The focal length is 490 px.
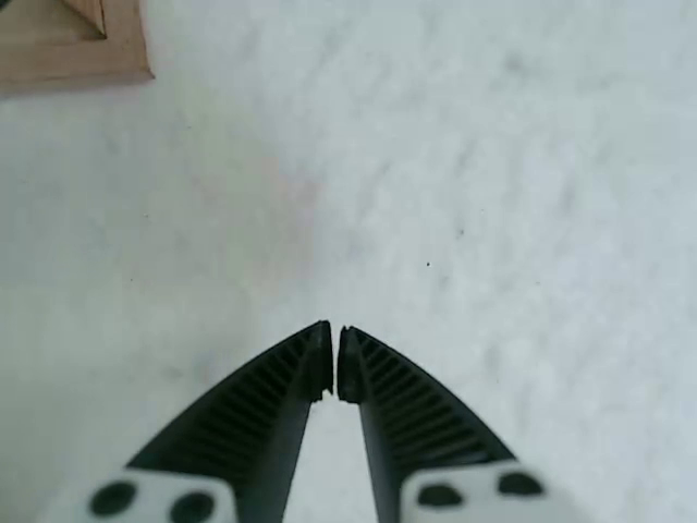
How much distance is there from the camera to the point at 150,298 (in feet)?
0.497

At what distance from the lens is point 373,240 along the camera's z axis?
0.159 meters

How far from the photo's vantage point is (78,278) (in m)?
0.149

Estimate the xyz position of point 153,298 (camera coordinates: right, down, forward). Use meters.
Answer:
(-0.064, 0.011, 0.152)

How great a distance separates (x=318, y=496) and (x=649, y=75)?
0.180 m

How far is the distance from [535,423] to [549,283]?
48 millimetres

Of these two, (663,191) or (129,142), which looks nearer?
(129,142)

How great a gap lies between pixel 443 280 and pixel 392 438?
0.082 metres

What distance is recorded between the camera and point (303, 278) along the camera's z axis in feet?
0.516

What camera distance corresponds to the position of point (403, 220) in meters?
0.160

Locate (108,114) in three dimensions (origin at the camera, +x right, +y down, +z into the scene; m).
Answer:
(-0.075, -0.044, 0.147)

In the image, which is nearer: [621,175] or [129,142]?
[129,142]

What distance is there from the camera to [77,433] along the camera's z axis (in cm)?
15.1

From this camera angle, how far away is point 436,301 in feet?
0.535

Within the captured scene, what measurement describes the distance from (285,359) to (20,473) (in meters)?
0.101

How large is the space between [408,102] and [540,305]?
0.081m

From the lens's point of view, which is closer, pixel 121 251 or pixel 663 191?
pixel 121 251

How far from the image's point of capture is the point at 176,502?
0.072 meters

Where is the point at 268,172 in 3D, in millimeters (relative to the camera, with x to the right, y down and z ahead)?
(-29, -28, 154)

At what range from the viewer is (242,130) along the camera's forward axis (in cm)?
15.2
